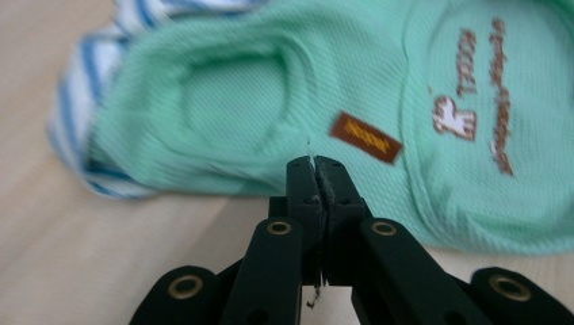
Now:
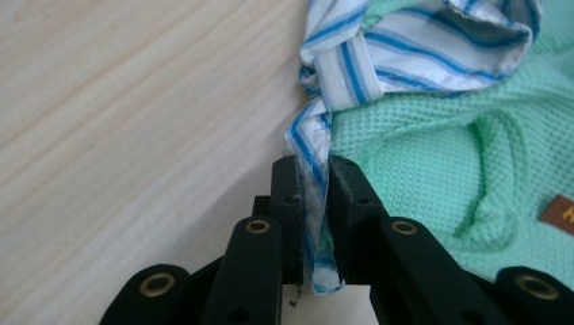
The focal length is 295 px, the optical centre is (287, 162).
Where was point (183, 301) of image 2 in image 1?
on the gripper
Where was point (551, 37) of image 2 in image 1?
out of view
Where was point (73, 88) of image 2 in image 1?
out of view
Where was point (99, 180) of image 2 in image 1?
out of view
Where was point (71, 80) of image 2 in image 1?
out of view
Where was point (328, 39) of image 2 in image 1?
out of view
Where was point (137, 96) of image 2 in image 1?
out of view
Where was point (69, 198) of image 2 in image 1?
out of view
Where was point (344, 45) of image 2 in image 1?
out of view
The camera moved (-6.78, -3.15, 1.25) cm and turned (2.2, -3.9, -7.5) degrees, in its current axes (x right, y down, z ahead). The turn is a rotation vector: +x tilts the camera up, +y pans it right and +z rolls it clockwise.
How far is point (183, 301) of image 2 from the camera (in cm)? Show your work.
In image 1: it moves with the camera, so can't triangulate
Estimated depth ≈ 5.7 cm
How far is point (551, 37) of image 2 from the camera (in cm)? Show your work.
In image 1: out of view, so can't triangulate
Estimated depth ≈ 13.8 cm
